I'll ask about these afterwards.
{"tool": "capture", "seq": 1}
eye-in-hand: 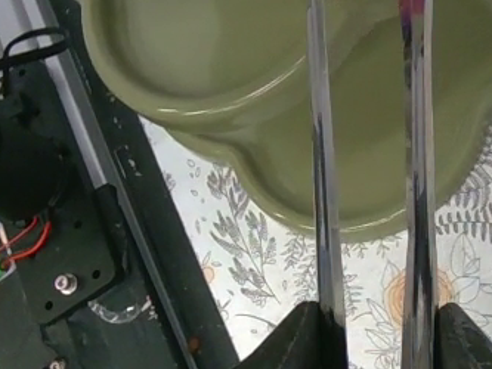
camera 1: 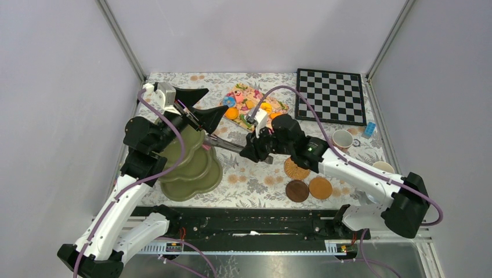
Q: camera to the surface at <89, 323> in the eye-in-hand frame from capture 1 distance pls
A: approx. 44.1 cm
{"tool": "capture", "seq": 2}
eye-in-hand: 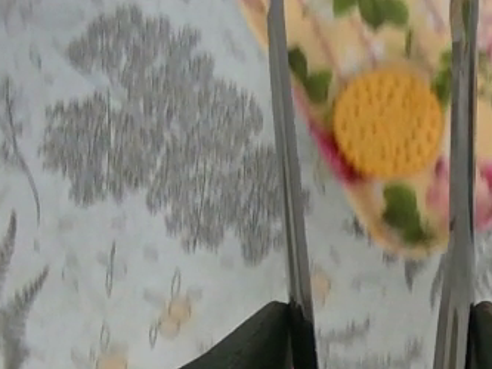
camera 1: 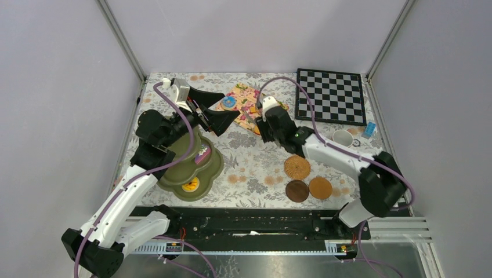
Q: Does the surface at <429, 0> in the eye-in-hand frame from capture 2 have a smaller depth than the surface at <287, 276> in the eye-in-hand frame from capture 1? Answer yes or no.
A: yes
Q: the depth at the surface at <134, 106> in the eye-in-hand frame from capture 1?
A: approx. 29.1 cm
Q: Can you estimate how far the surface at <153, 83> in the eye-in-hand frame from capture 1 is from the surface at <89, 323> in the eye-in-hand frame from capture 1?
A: approx. 21.0 cm
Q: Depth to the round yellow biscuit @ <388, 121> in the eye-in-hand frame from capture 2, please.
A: approx. 27.1 cm
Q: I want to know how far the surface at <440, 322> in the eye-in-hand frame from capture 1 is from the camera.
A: approx. 12.0 cm
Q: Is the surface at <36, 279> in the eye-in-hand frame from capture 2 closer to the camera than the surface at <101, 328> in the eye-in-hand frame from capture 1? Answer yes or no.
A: yes
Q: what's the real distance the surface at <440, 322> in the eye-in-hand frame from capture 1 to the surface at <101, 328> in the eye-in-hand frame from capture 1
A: approx. 34.8 cm
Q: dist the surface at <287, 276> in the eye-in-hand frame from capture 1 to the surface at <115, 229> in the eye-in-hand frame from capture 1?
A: approx. 13.1 cm
